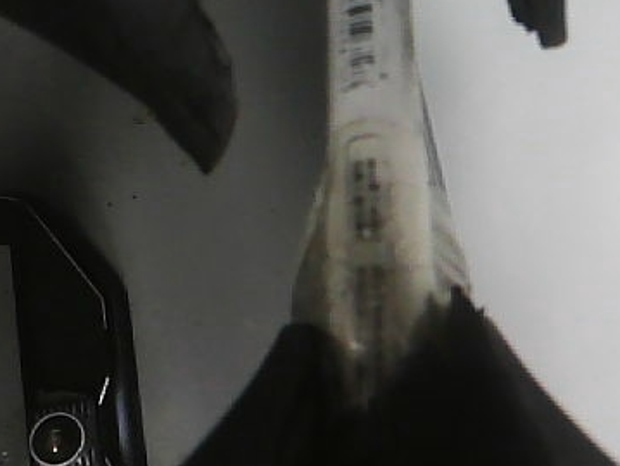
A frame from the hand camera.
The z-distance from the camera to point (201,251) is 103 cm.
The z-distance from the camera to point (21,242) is 89 cm.
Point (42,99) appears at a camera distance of 103 cm.
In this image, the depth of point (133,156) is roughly 104 cm.
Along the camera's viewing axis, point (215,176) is 104 cm out.
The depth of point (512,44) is 37 cm.
